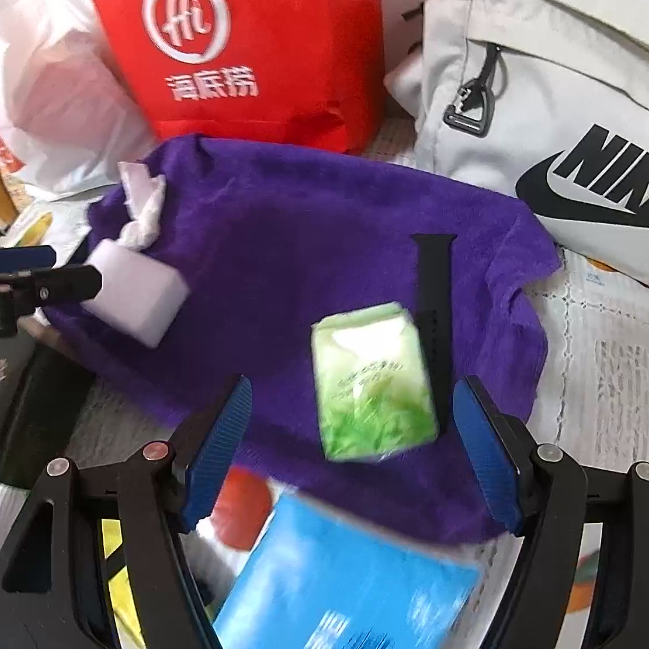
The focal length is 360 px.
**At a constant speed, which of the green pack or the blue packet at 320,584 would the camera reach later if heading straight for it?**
the green pack

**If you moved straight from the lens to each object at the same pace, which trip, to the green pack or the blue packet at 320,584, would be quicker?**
the blue packet

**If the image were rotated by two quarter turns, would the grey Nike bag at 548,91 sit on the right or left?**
left

